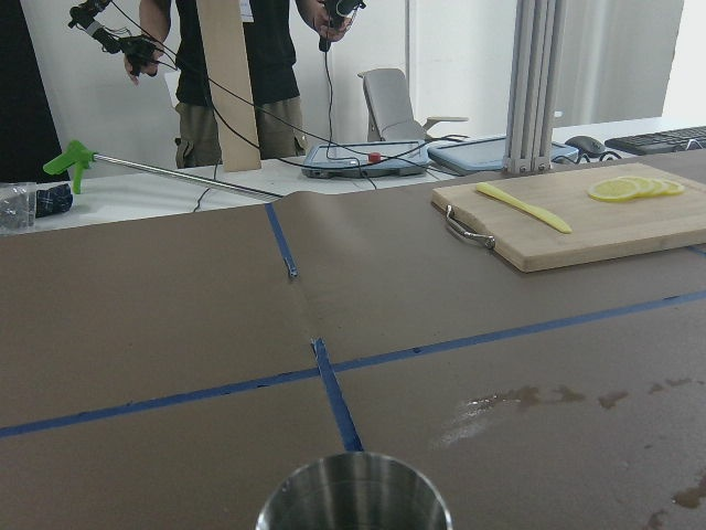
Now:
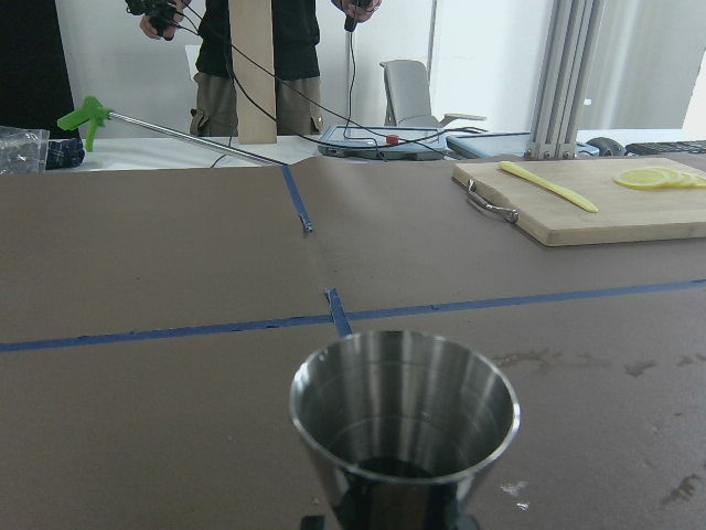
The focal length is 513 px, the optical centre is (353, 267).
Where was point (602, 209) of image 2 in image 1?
[576, 228]
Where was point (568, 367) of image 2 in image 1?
[544, 404]
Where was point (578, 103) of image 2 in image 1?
[549, 113]
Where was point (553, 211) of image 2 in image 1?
[528, 235]
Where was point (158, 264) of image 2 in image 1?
[150, 326]
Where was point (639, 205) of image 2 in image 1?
[611, 221]
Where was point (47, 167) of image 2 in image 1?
[37, 215]
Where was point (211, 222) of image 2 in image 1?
[199, 274]
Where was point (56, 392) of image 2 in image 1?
[61, 475]
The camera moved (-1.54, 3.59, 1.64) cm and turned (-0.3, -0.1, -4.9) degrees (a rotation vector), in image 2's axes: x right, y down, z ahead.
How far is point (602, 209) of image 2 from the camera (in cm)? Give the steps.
In image 1: (576, 228)
Lens distortion: small
Without the rotation = (576, 228) rotated by (0.3, 0.1, 4.9) degrees = (580, 245)
Disparity in y = 245 − 209 = 36 px
Pixels from centre = 245 − 267 = -22 px
Depth = (focal length × move down − pixels from centre × move ahead) ÷ disparity = (513 × 3.59 − (-22) × 1.64) ÷ 36 = (1841.67 − (-36.08)) ÷ 36 = 1877.75 ÷ 36 = 52.2 cm
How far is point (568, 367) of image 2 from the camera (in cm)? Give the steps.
In image 1: (544, 404)
Lens distortion: small
Without the rotation = (544, 404) rotated by (0.3, 0.1, 4.9) degrees = (532, 417)
Disparity in y = 417 − 367 = 50 px
Pixels from centre = 417 − 267 = 150 px
Depth = (focal length × move down − pixels from centre × move ahead) ÷ disparity = (513 × 3.59 − 150 × 1.64) ÷ 50 = (1841.67 − 246) ÷ 50 = 1595.67 ÷ 50 = 31.9 cm
